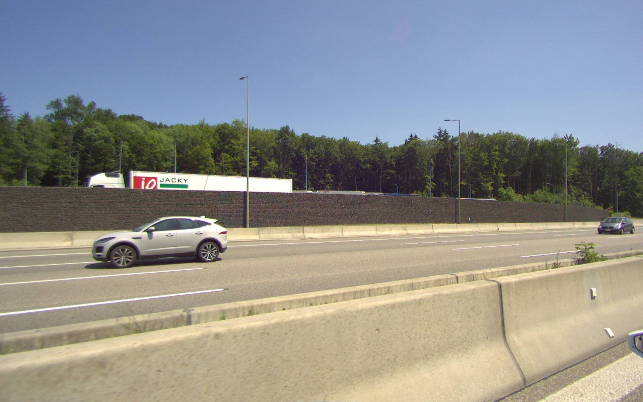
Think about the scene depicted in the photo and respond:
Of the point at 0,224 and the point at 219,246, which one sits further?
the point at 0,224

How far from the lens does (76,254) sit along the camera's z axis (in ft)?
45.2

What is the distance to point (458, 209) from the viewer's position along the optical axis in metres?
40.0

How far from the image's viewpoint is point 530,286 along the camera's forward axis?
3.24 m

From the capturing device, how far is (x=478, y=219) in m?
42.0

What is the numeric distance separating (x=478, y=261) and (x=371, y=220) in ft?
72.6

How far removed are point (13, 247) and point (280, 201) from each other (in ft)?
55.4

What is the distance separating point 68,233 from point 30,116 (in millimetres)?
85745

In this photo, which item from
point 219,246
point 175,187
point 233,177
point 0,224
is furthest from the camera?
point 233,177

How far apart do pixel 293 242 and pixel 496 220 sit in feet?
92.6

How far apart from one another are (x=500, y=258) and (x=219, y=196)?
20091 mm

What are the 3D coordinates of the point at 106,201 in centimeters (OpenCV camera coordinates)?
(-1447, -14, 2197)

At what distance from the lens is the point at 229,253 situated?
45.5ft

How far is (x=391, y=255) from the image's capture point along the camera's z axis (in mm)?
13001

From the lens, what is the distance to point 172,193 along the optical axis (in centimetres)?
2404

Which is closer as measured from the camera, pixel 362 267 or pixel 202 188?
pixel 362 267

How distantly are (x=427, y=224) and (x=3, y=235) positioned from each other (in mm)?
30303

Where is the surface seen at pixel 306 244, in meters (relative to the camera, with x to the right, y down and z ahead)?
(-0.96, 2.17, 18.08)

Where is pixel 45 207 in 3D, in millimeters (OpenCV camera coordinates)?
(-17234, 261, 20390)

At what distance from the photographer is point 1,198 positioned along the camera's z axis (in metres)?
19.3

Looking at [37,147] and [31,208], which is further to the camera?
[37,147]

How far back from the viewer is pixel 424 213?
3707cm

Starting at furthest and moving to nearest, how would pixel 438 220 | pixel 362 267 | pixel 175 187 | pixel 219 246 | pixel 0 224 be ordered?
pixel 438 220 > pixel 175 187 > pixel 0 224 > pixel 219 246 > pixel 362 267
